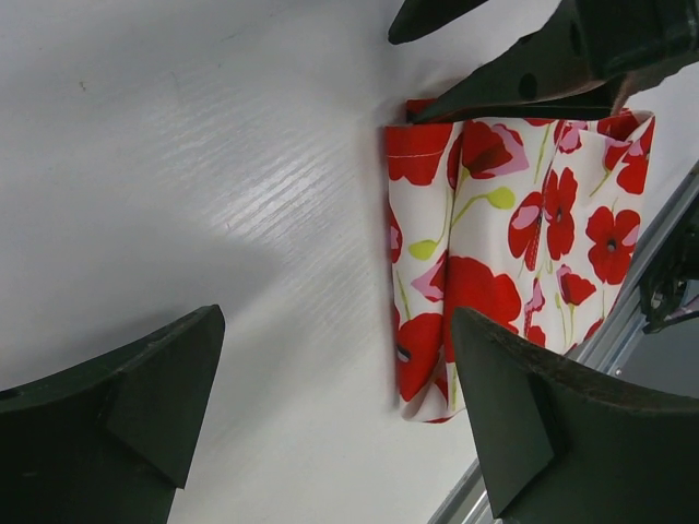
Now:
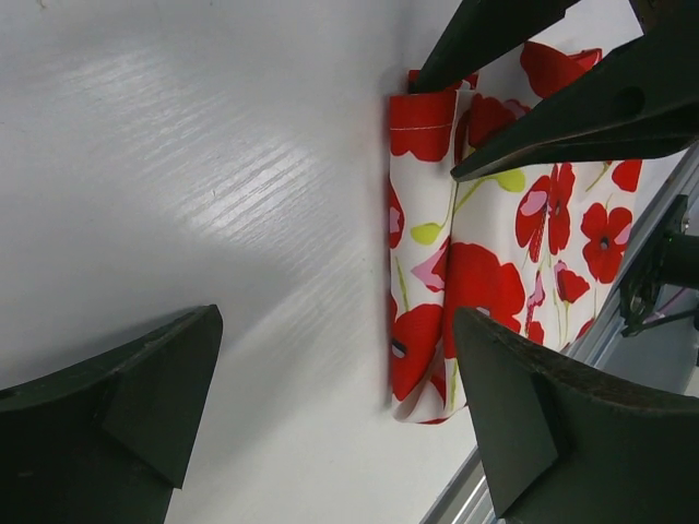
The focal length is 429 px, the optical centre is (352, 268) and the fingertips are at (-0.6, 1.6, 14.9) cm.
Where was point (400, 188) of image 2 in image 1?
[398, 209]
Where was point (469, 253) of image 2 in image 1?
[464, 266]
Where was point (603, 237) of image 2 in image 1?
[610, 239]
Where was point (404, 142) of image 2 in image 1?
[399, 168]
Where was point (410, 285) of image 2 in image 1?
[410, 296]
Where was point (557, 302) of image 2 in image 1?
[561, 306]
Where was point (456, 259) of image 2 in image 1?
[452, 271]
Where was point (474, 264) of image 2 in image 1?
[469, 276]
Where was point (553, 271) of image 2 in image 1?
[555, 276]
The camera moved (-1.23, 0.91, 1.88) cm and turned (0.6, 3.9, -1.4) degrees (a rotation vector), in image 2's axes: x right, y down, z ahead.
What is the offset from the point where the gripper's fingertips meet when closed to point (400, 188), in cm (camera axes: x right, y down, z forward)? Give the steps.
Same point in image 1: (398, 209)
Lens distortion: small
Corrected for the turn = (398, 209) rotated by (-0.6, -3.9, 1.4) degrees = (370, 215)
Disparity in x = 370 − 400 = -30 px
Pixels from centre = 370 − 352 = 18 px
Depth = (focal length × move right − pixels from centre × move ahead) / disparity = (429 × (-1.23) − 18 × 1.88) / (-30) = (-527.67 − 33.84) / (-30) = -561.51 / (-30) = 18.7 cm
Right of the camera = (x − centre x) × depth / focal length = (400 − 352) × 18.7 / 429 = 2.1 cm
Down from the camera = (y − centre y) × depth / focal length = (188 − 268) × 18.7 / 429 = -3.5 cm
Offset = (right, down, depth) − fingertips = (2.1, -3.5, 18.7) − (-0.6, 1.6, 14.9) = (2.7, -5.1, 3.8) cm
Would the fingertips close on that exact spot? no
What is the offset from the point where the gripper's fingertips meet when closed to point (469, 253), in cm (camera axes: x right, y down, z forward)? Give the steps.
Same point in image 1: (464, 266)
Lens distortion: small
Corrected for the turn = (464, 266) rotated by (-0.6, -3.9, 1.4) degrees = (433, 273)
Disparity in x = 433 − 469 = -36 px
Pixels from centre = 433 − 352 = 81 px
Depth = (focal length × move right − pixels from centre × move ahead) / disparity = (429 × (-1.23) − 81 × 1.88) / (-36) = (-527.67 − 152.28) / (-36) = -679.95 / (-36) = 18.9 cm
Right of the camera = (x − centre x) × depth / focal length = (469 − 352) × 18.9 / 429 = 5.2 cm
Down from the camera = (y − centre y) × depth / focal length = (253 − 268) × 18.9 / 429 = -0.7 cm
Offset = (right, down, depth) − fingertips = (5.2, -0.7, 18.9) − (-0.6, 1.6, 14.9) = (5.8, -2.3, 4.0) cm
Would the fingertips close on that exact spot? no
